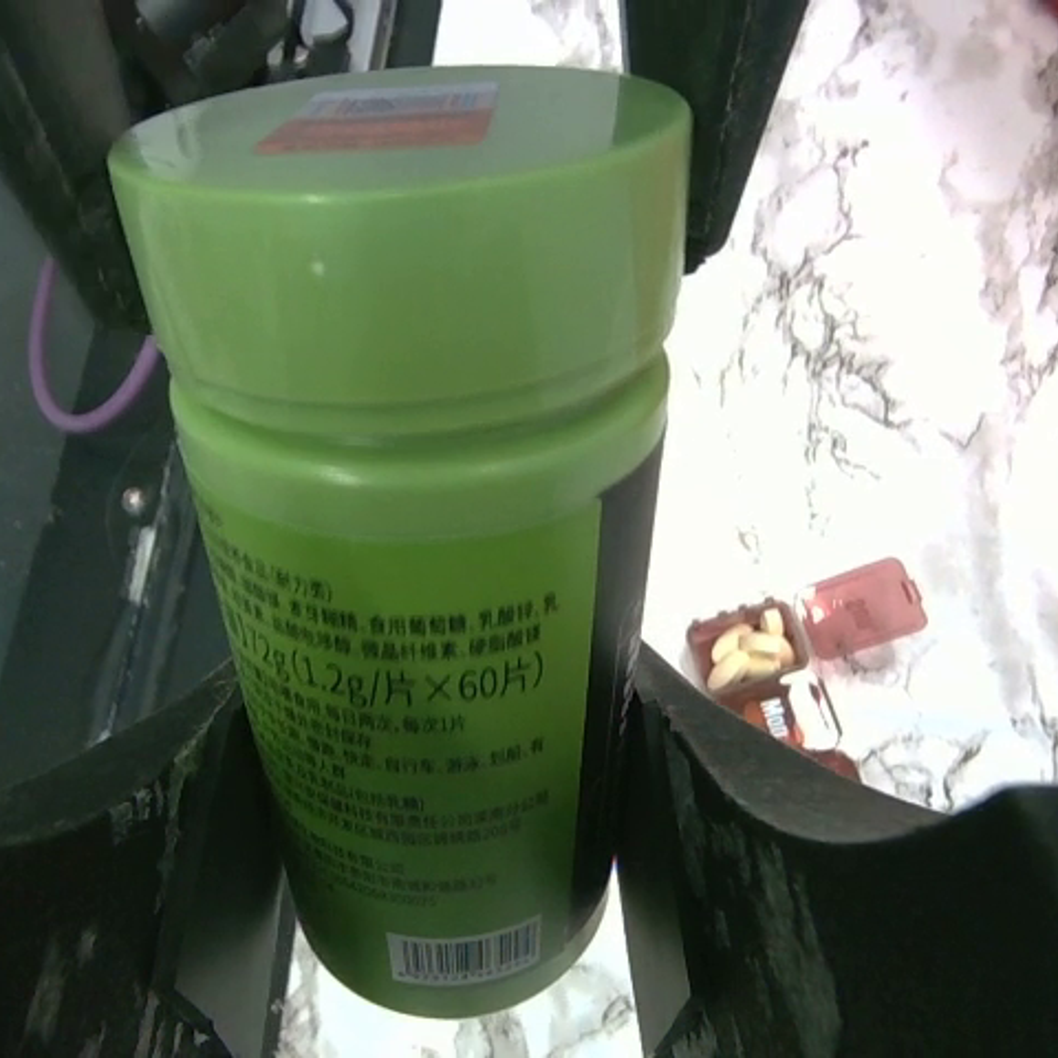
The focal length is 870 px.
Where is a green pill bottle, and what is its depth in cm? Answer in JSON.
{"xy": [406, 270], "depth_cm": 5.7}
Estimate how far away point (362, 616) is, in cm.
7.5
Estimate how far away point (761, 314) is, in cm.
38.2
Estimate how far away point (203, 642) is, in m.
0.382
